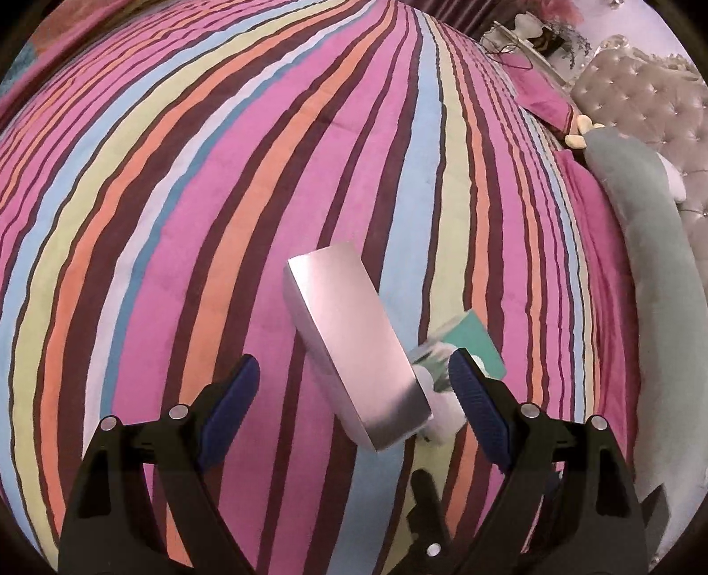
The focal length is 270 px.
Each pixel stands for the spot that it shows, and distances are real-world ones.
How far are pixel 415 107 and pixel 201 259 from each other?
26.4 cm

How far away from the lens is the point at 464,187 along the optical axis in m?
0.228

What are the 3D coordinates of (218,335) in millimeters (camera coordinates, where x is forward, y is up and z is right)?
(125, -24, -68)

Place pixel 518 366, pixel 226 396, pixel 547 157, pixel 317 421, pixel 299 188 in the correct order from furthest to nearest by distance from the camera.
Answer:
pixel 547 157, pixel 518 366, pixel 299 188, pixel 317 421, pixel 226 396

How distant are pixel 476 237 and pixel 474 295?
0.177ft

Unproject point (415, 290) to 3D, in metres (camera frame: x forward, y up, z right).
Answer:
(0.173, -0.002, 0.039)

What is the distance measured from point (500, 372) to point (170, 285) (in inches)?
8.15

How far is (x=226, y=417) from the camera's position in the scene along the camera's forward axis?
74 millimetres

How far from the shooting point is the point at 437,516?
0.416 ft

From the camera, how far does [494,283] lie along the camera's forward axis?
0.205 metres

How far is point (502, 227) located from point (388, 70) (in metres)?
0.241

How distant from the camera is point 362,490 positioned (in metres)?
0.123

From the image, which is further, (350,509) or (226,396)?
(350,509)

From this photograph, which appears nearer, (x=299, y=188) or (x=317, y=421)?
(x=317, y=421)

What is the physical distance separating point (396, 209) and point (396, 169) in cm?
4.0

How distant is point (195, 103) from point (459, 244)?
24.5 cm

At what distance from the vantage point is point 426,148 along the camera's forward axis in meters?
0.226

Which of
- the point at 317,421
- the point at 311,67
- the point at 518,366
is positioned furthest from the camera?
the point at 311,67

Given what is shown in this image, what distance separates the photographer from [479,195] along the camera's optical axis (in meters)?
0.234

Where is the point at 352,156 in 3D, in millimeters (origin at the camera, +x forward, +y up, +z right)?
(190, 99, -1)

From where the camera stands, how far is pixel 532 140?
0.375m

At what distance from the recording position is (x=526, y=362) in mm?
196

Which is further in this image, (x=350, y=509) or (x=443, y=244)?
(x=443, y=244)
